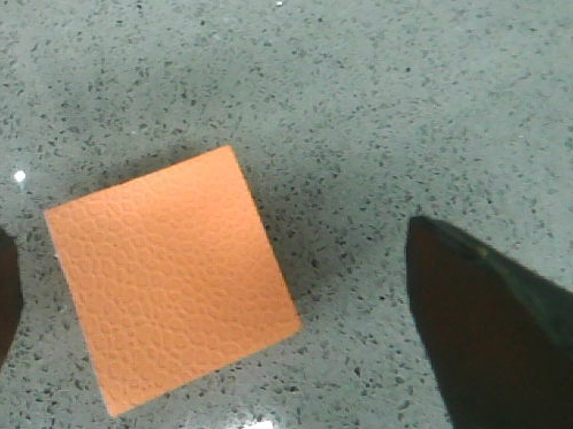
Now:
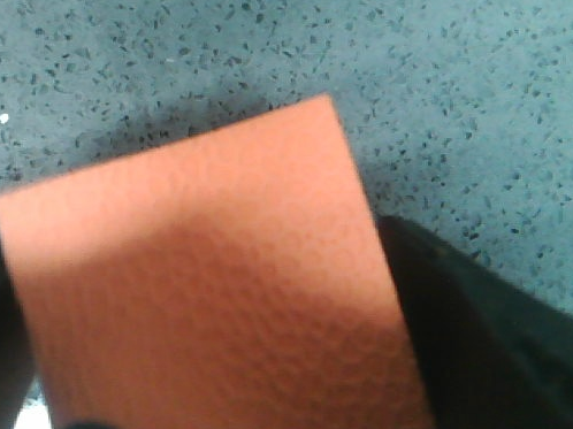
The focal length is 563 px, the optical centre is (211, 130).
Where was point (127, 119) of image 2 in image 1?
[105, 173]
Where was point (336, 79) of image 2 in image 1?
[246, 141]
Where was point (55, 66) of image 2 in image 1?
[55, 139]
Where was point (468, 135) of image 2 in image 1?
[335, 175]
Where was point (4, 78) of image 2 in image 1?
[19, 149]
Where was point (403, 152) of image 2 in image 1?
[292, 188]
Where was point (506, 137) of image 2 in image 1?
[359, 176]
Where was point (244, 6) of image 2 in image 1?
[183, 95]
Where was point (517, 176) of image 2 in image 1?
[368, 202]
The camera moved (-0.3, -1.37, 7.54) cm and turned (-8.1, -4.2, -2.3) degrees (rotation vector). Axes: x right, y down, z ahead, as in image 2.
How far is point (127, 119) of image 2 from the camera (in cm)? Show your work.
In image 1: (105, 173)
Lens distortion: small
Without the rotation = (105, 173) rotated by (8.1, 4.2, 2.3) degrees = (147, 90)
Disparity in y = 90 - 119 = -29 px
Pixels from centre = 90 - 130 = -40 px
Depth = (focal length * move down - pixels from centre * move ahead) / disparity = (563 * (-1.37) - (-40) * 7.54) / (-29) = (-771.31 - (-301.6)) / (-29) = -469.71 / (-29) = 16.2 cm
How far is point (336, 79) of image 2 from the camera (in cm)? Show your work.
In image 1: (246, 141)
Lens distortion: small
Without the rotation = (246, 141) rotated by (8.1, 4.2, 2.3) degrees = (289, 63)
Disparity in x = 289 - 336 = -47 px
Pixels from centre = 289 - 211 = 78 px
Depth = (focal length * move right - pixels from centre * move ahead) / disparity = (563 * (-0.3) - 78 * 7.54) / (-47) = (-168.9 - 588.12) / (-47) = -757.02 / (-47) = 16.1 cm
